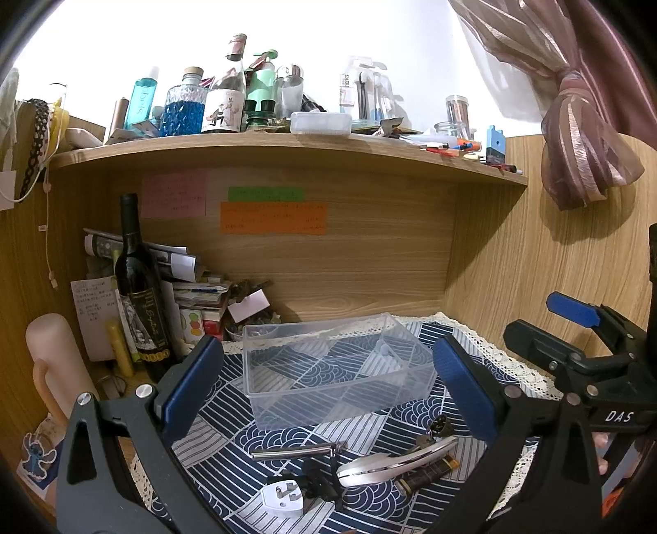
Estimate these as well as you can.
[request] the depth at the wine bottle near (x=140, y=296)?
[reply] The wine bottle near (x=140, y=296) sits 26.8 centimeters from the camera.
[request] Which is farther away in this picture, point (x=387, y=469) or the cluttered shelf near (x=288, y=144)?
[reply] Of point (x=387, y=469) and the cluttered shelf near (x=288, y=144), the one farther from the camera is the cluttered shelf near (x=288, y=144).
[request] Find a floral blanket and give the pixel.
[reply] I don't see the floral blanket anywhere in the frame.
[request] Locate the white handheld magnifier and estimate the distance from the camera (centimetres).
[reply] I don't see a white handheld magnifier.
